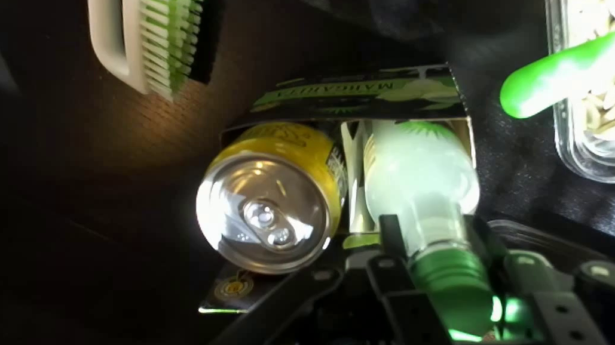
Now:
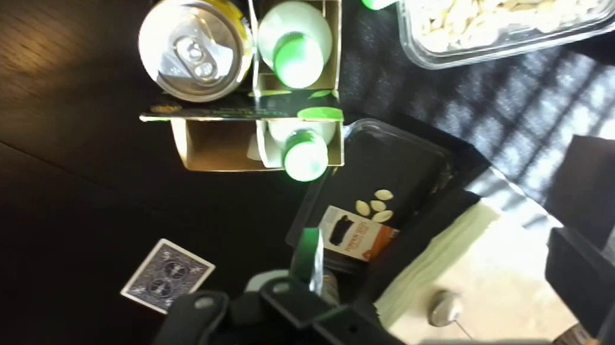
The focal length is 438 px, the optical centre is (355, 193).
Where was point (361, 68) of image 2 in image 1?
[493, 160]
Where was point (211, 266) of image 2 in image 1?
out of view
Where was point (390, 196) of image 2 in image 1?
hidden
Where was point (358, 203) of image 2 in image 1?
hidden
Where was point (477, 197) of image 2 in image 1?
out of view
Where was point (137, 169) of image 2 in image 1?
hidden
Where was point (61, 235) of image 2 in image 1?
[163, 321]
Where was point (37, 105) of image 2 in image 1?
[139, 199]
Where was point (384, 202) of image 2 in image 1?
hidden
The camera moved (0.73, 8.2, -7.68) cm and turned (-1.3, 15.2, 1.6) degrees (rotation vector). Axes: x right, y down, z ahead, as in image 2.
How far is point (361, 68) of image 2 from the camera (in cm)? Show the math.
Same point in image 1: (493, 160)
Lens distortion: small
Corrected for the turn = (493, 160) rotated by (1.3, -15.2, -1.6) degrees = (372, 150)
Disparity in y = 150 - 68 = 82 px
Pixels from centre = 150 - 193 = -43 px
Depth = (focal length * move down - pixels from centre * move ahead) / disparity = (438 * 8.2 - (-43) * (-7.68)) / 82 = (3591.6 - 330.24) / 82 = 3261.36 / 82 = 39.8 cm
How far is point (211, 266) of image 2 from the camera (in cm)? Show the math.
Same point in image 1: out of view, so can't triangulate
Depth by eye ~ 48.9 cm
